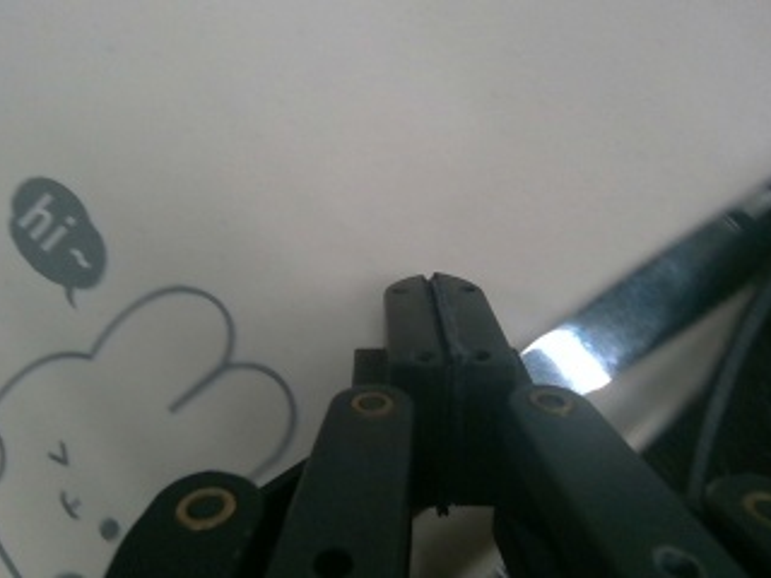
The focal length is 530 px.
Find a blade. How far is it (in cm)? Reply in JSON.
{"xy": [690, 278], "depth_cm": 11.2}
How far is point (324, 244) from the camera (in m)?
0.120
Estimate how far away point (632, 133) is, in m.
0.118
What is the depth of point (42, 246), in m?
0.125
